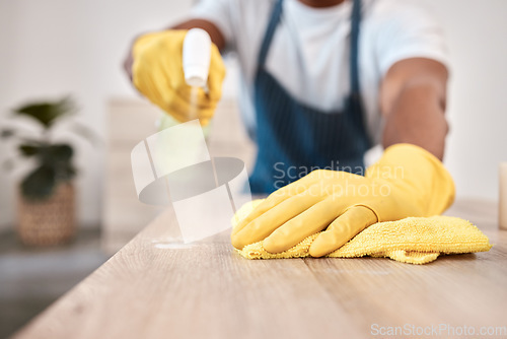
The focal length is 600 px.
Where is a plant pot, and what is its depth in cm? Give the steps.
Pixel: (48, 217)
Edges: (20, 239), (74, 197)
Apparent size = √((74 - 20)² + (239 - 197)²) = 68 px
Actual size ≈ 29.7 cm
Distance = focal length · actual size / apparent size = 600 · 29.7 / 68 = 262.1 cm
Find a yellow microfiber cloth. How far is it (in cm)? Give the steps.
Pixel: (388, 241)
Edges: (238, 251), (486, 239)
Apparent size = √((486 - 238)² + (251 - 239)²) = 248 px
Actual size ≈ 26.3 cm
Distance = focal length · actual size / apparent size = 600 · 26.3 / 248 = 63.6 cm
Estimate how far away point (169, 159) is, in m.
0.75
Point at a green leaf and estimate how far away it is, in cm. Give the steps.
Pixel: (47, 111)
Edges: (15, 113), (74, 107)
Apparent size = √((74 - 15)² + (113 - 107)²) = 59 px
Actual size ≈ 26.5 cm
Distance = focal length · actual size / apparent size = 600 · 26.5 / 59 = 269.5 cm
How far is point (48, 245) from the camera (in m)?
2.68
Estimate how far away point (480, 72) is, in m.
2.96
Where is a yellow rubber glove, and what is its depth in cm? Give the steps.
Pixel: (349, 201)
Edges: (231, 238), (448, 173)
Apparent size = √((448 - 231)² + (238 - 173)²) = 227 px
Actual size ≈ 26.1 cm
Distance = focal length · actual size / apparent size = 600 · 26.1 / 227 = 69.0 cm
